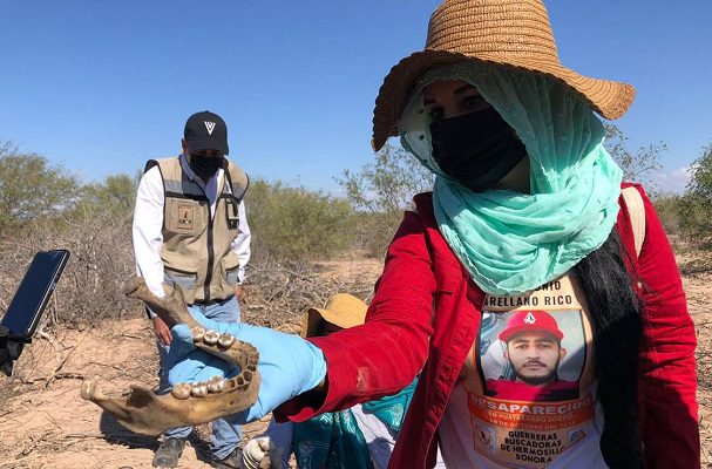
Find the difference in distance from the camera, the black face mask at <476, 148> versus the red jacket sleeve at <381, 332>. Along the depth axis, the black face mask at <476, 148> lies beyond the red jacket sleeve at <381, 332> by 18 centimetres.
Find the difference in distance from the camera, the mint green scarf at <557, 182> versus the blue latex glove at <273, 364>. Along the depth axis, the mint green scarf at <557, 182> lies beyond the blue latex glove at <273, 364> by 35 centimetres.
Is the camera more than 200 centimetres away from the spot at <490, 130>? Write 1 for yes and 0 for no. 0
How far away does the spot at <632, 225> sit from the point where this was shot? The camera sees the spot at <632, 225> at a depth of 129 centimetres.
